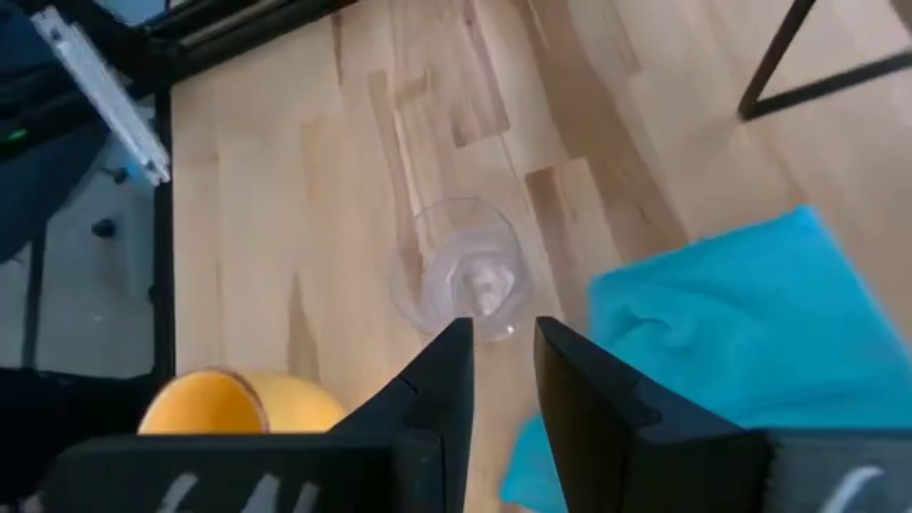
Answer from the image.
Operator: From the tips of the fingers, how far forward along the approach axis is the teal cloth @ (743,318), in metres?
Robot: About 0.131 m.
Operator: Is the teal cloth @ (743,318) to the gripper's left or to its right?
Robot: Right.
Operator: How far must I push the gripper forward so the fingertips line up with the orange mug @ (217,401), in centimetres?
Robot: About 11.5 cm.
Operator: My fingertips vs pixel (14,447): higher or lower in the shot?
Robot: Higher.
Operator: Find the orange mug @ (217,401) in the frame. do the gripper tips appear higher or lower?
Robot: Higher.
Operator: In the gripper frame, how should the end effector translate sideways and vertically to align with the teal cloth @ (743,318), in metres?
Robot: 0.144 m right, then 0.065 m down.
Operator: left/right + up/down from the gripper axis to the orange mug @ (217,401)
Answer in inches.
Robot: 5.9 in left, then 4.3 in down.
